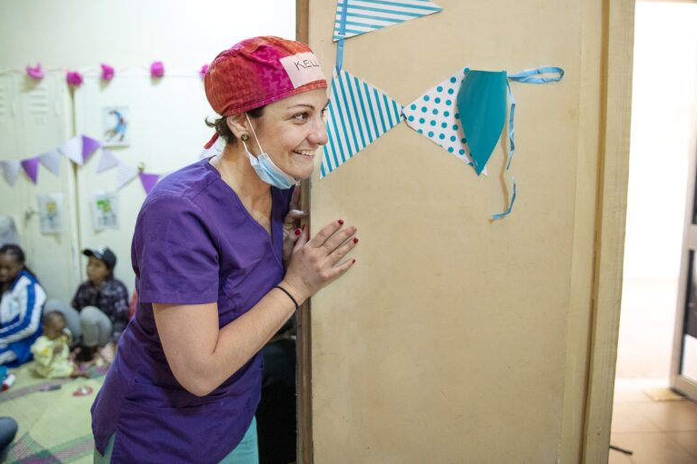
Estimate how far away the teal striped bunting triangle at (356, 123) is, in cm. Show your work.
Edges: (335, 70), (335, 168)
Physical span ≈ 22.1 cm
Apparent span = 168 - 70 = 98 px
Focal length ≈ 470 px
Distance from the camera = focal length * physical span / apparent span = 470 * 22.1 / 98 = 106.0 cm
